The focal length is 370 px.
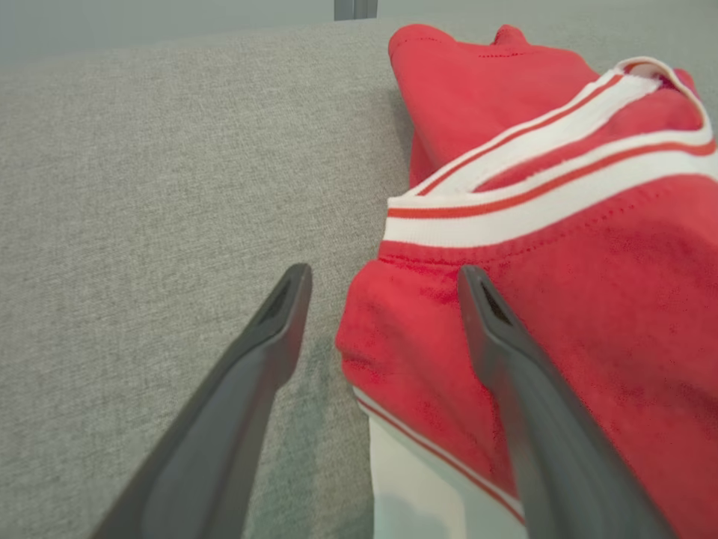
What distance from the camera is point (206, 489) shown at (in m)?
0.057

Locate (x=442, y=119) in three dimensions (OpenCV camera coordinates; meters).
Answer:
(0.037, -0.066, 0.158)

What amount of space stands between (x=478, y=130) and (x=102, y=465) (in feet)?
0.596

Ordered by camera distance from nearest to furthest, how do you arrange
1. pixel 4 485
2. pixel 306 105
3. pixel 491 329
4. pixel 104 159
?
pixel 491 329, pixel 4 485, pixel 104 159, pixel 306 105

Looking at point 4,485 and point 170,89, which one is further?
point 170,89

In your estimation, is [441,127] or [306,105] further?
[306,105]

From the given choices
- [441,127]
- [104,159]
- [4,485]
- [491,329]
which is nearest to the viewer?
[491,329]

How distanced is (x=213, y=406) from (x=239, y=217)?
11.2 centimetres

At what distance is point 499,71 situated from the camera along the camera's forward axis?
0.192 m

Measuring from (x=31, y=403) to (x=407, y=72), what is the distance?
0.676ft

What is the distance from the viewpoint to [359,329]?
0.120 metres

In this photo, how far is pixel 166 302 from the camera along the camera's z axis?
14.1cm

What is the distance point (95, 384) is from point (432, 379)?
0.371ft

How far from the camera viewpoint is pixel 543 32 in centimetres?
30.7

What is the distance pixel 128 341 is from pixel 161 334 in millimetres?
11

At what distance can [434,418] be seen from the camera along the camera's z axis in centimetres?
11.0

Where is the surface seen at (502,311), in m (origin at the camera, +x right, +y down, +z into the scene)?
(0.035, 0.010, 0.088)

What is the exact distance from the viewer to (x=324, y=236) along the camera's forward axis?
16.1 cm

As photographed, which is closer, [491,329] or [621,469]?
[621,469]

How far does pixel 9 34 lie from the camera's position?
1.449 feet

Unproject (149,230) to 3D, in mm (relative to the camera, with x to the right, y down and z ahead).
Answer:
(-91, -17, 159)

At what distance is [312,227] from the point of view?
0.164 m

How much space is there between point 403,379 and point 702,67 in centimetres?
40.2
